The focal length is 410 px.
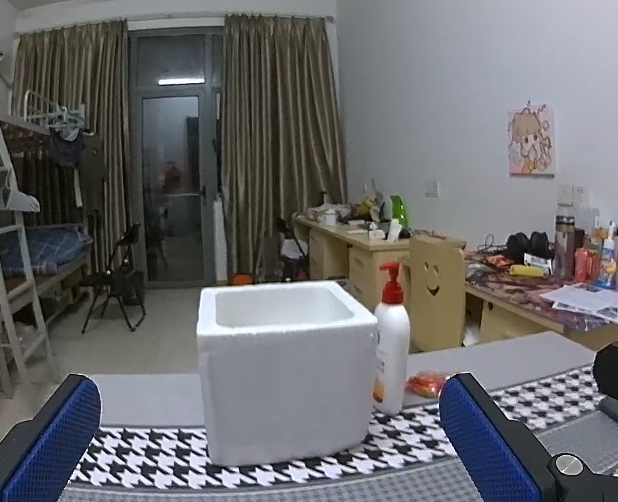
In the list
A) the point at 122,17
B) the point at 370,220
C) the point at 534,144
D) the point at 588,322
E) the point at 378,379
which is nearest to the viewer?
the point at 378,379

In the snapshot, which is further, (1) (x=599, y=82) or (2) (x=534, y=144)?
(2) (x=534, y=144)

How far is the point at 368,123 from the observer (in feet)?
11.234

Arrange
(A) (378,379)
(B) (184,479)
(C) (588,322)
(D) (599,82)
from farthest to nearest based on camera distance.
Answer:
(D) (599,82) > (C) (588,322) > (A) (378,379) > (B) (184,479)

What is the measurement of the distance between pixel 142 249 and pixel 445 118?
10.012 feet

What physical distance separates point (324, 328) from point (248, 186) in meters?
3.605

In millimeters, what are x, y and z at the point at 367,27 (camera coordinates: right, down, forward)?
(545, -1927, 3185)

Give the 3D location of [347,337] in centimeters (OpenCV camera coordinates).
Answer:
(3.8, 8.3, 39.4)

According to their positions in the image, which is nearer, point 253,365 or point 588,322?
point 253,365

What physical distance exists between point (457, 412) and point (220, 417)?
0.330m

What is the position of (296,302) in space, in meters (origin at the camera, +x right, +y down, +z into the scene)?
(-0.016, 0.067, 0.541)

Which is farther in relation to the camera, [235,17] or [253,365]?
[235,17]

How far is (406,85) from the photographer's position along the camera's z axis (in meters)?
2.691

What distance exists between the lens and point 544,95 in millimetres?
1462

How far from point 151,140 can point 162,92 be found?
51.1 centimetres

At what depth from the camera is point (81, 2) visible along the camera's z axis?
10.533 ft

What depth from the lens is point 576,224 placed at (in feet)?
4.244

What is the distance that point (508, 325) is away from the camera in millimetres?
1062

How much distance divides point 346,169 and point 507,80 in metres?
2.387

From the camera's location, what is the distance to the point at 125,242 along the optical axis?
2.706 metres

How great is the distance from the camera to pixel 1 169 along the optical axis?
5.157 ft

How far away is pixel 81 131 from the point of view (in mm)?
2656

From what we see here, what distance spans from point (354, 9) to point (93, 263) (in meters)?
3.490
